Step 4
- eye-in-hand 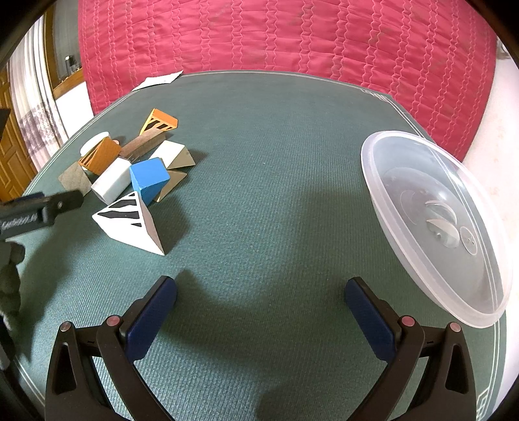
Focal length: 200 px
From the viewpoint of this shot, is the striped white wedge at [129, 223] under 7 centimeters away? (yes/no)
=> No
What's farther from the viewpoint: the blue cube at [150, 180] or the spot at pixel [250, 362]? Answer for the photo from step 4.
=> The blue cube at [150, 180]
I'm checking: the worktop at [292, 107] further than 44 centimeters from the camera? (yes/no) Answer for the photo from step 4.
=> No
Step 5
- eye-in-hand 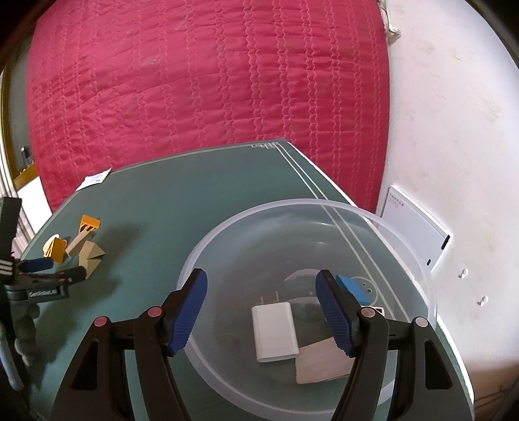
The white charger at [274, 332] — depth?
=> 12.3 centimeters
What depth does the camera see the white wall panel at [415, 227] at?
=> 64.7 centimeters
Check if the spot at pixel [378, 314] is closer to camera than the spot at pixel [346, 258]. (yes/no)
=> Yes
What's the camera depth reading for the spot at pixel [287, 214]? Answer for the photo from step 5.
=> 23.8 centimeters
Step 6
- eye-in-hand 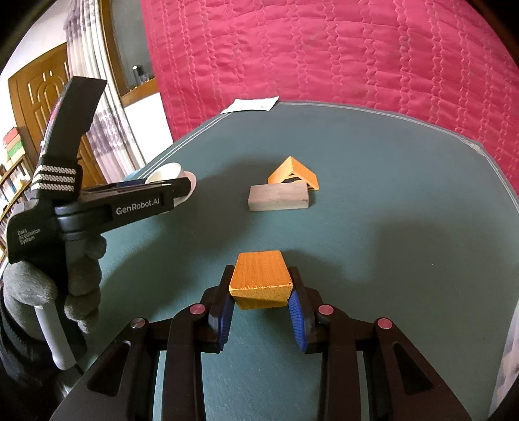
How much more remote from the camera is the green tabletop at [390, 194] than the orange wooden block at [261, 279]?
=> 9.3 centimeters
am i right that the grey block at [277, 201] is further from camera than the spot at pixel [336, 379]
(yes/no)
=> Yes
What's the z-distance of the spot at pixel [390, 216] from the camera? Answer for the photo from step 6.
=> 16.9 centimeters
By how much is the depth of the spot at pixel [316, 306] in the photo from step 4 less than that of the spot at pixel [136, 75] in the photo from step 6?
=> 91.7 centimeters
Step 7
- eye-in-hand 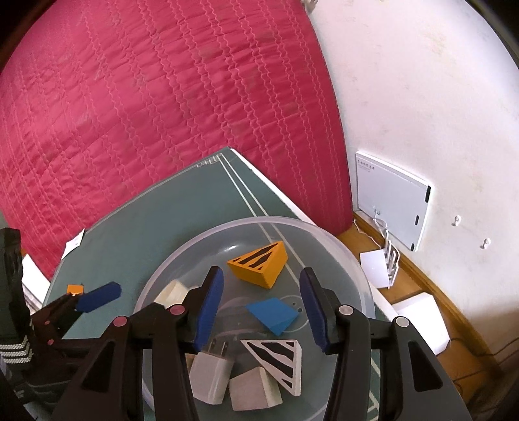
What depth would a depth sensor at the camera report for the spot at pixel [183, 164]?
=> 63.8 centimeters
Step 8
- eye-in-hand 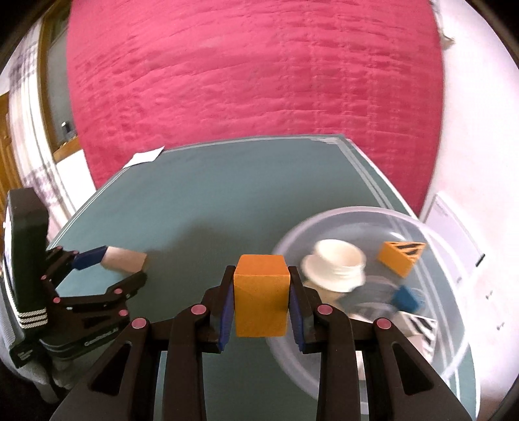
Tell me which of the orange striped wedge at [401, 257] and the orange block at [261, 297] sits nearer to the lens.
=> The orange block
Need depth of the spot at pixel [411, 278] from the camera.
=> 17.3 centimeters
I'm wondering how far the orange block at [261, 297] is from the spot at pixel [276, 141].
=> 54.2 centimeters
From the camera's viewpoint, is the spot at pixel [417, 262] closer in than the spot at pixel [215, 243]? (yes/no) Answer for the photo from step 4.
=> Yes
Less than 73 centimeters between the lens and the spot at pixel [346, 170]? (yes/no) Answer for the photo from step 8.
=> Yes
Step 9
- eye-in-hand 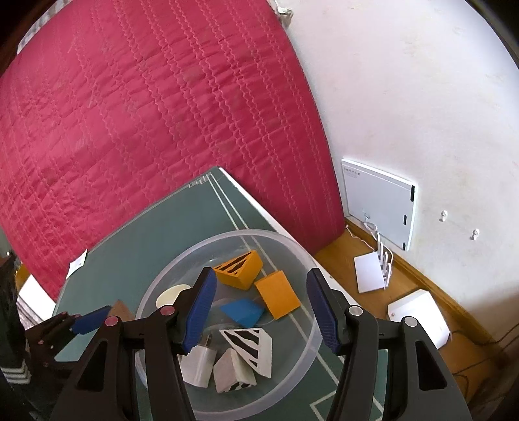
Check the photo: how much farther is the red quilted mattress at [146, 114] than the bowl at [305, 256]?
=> 35.2 centimeters
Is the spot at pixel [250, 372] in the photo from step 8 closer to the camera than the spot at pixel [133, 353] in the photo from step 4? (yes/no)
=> No
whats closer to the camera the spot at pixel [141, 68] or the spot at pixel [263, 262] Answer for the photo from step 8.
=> The spot at pixel [263, 262]
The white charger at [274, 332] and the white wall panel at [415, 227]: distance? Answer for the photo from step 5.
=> 82.8 centimeters
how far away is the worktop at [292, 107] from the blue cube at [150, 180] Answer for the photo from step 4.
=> 24.0 centimeters
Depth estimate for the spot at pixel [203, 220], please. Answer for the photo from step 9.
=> 39.9 centimeters
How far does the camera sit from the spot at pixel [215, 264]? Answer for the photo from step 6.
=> 16.6 centimeters
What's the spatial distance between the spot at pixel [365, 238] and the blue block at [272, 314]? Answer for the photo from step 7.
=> 103.3 centimeters
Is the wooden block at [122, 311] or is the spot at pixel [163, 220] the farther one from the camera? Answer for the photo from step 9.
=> The spot at pixel [163, 220]
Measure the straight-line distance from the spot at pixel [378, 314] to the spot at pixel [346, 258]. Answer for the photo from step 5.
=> 14.2 centimeters
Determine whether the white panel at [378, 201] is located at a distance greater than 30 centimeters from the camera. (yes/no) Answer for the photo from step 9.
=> Yes
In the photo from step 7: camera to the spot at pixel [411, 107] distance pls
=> 40.9 centimeters
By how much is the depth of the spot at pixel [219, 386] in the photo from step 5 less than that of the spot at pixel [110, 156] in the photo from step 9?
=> 45.9 centimeters
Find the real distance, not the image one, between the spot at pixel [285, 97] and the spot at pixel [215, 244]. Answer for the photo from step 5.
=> 60.7 centimeters
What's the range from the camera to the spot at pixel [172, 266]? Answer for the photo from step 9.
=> 25.3 centimeters
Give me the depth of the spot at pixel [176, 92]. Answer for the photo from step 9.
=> 54.9 centimeters
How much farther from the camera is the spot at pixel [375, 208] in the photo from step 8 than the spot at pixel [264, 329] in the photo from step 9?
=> 5.3 centimeters
